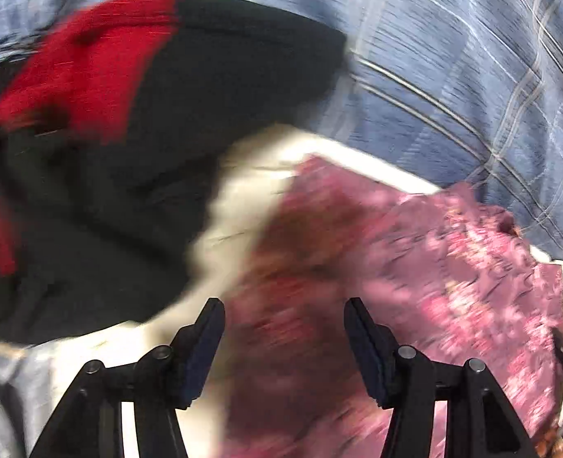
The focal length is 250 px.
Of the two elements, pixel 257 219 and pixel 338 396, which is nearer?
pixel 338 396

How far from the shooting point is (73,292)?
0.374 ft

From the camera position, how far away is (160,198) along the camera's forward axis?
131 mm

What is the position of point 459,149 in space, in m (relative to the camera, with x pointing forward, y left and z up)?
(0.175, -0.157, 0.072)

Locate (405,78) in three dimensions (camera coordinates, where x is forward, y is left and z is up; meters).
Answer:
(0.145, -0.089, 0.111)

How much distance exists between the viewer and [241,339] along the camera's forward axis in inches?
5.00

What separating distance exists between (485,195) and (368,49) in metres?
0.192

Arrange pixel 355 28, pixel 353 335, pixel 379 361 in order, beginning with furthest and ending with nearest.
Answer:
pixel 355 28
pixel 353 335
pixel 379 361

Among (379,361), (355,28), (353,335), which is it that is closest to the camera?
(379,361)

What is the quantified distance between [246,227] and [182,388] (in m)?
0.109

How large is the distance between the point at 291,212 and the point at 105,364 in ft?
0.505

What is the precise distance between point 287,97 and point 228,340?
14.3 centimetres

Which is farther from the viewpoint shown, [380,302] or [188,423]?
[380,302]

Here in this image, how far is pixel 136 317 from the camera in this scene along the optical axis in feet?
0.399

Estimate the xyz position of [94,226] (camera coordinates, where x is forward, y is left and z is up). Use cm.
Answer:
(11.5, 10.7, 0.3)

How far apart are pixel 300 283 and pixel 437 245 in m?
0.128

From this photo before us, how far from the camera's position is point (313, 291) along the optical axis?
146mm

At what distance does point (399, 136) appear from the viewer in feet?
0.588

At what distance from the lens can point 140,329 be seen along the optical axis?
0.120 meters

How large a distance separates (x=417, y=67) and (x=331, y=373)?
21.2cm

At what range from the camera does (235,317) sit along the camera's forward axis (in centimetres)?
13.2

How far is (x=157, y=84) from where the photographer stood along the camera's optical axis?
115 mm

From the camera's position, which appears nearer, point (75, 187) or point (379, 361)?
point (379, 361)
